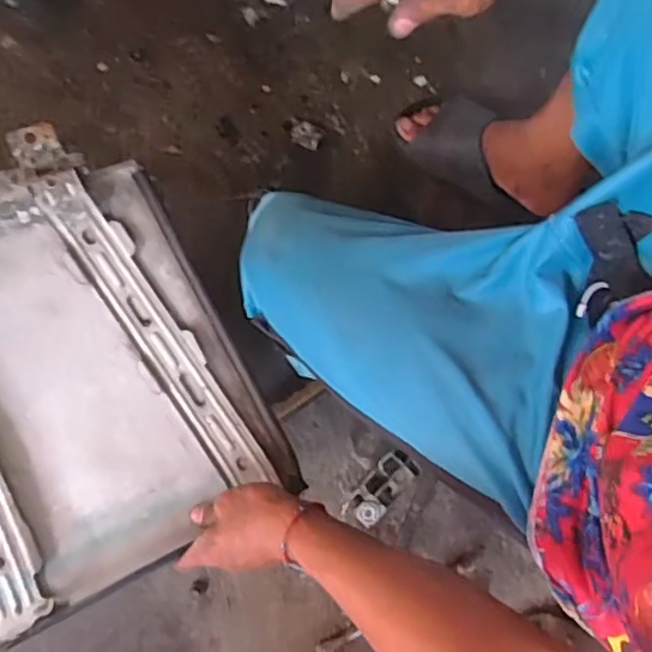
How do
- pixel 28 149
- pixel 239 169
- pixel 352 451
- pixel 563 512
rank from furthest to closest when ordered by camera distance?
pixel 239 169 > pixel 352 451 > pixel 28 149 > pixel 563 512

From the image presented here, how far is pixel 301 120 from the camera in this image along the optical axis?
2.965 feet

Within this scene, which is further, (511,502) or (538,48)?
(538,48)

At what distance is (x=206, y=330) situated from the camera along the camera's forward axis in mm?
685

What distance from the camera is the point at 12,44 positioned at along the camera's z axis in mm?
907

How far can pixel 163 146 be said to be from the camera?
89.0 centimetres

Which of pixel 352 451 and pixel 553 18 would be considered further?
pixel 553 18

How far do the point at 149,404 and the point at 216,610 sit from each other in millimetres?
270

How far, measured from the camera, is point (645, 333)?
51.3 centimetres

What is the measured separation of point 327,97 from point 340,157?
0.092m

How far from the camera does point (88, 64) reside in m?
0.913

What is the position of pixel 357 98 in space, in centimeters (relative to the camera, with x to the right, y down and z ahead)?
(4.3, -30.8, 92.7)

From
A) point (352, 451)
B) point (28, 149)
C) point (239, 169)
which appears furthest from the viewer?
point (239, 169)

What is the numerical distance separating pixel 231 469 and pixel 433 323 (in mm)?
248

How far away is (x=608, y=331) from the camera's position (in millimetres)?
522

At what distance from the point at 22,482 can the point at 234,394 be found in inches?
8.45

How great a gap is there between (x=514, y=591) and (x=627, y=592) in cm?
48.6

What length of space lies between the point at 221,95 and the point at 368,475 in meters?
0.525

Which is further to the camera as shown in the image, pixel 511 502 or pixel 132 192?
pixel 132 192

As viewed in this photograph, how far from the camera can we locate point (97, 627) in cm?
76.3

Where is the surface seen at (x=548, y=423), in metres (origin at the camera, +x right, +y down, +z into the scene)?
(0.170, 0.075, 0.524)

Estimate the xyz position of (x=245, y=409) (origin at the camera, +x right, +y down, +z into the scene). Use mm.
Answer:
(-81, 83, 683)

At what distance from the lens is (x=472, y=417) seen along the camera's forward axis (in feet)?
1.760
